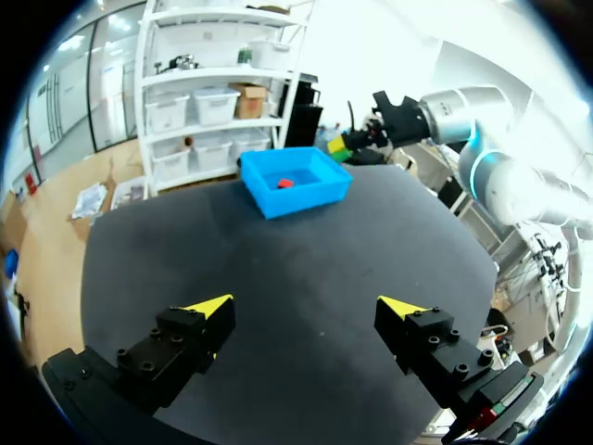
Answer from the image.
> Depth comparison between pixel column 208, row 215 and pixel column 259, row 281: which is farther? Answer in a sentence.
Measured from the camera, the farther of pixel column 208, row 215 and pixel column 259, row 281 is pixel column 208, row 215.
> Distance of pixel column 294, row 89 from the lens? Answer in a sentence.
Relative to the camera, pixel column 294, row 89 sits at a depth of 123.2 centimeters.
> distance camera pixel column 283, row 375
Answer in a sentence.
By my estimate, pixel column 283, row 375 is 20.4 centimeters from the camera.
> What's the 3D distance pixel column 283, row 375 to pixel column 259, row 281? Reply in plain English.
Straight-line distance, pixel column 283, row 375 to pixel column 259, row 281: 15.2 centimeters.
